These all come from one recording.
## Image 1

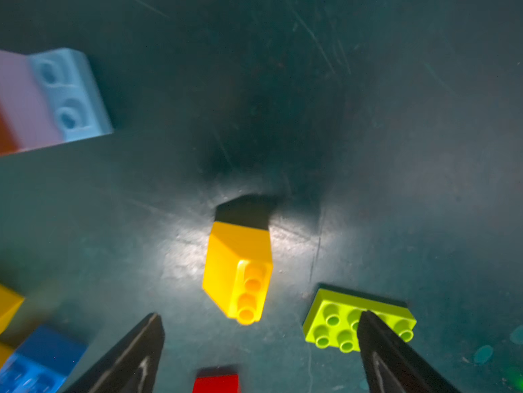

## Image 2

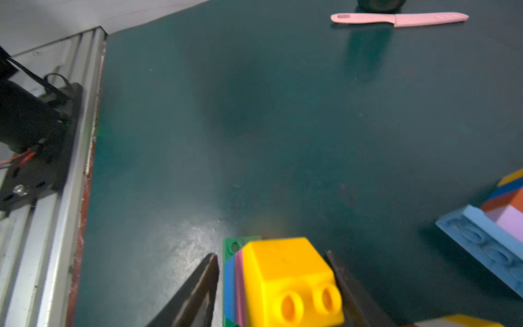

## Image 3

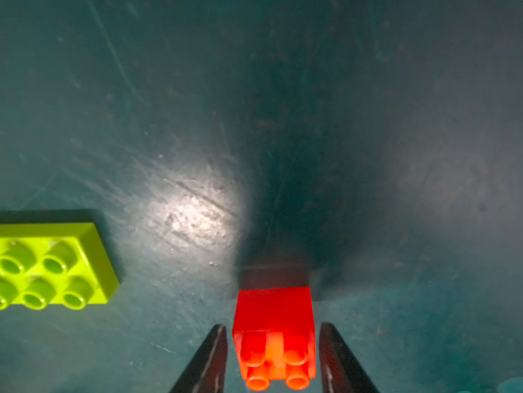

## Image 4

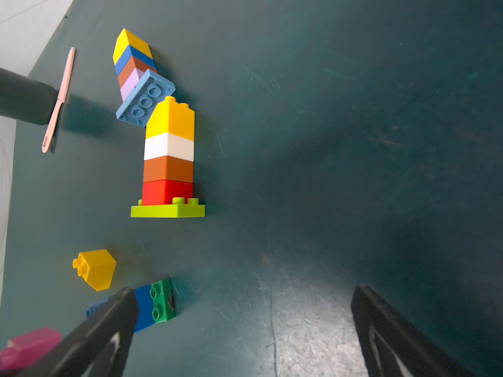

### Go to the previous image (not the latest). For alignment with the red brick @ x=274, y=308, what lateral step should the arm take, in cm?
Close to 0.3 cm to the right.

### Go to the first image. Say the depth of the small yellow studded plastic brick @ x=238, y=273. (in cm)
Roughly 9.6 cm from the viewpoint.

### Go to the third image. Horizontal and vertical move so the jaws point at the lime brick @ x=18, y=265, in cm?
The offset is 8.9 cm to the left and 3.3 cm up.

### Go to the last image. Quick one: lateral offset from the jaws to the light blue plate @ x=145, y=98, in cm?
Estimate: 10.5 cm to the left.

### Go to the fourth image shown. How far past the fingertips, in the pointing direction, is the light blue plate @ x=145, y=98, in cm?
Roughly 19.3 cm ahead of the tips.

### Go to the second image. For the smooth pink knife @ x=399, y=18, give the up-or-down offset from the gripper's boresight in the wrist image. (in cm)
Moving 15.1 cm up aligns it.

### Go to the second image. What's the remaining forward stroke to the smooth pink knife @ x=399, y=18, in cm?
About 31.3 cm, forward only.

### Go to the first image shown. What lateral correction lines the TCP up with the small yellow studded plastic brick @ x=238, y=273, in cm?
Maybe 0.7 cm to the left.

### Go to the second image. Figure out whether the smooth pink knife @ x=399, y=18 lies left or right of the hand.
Should be right.

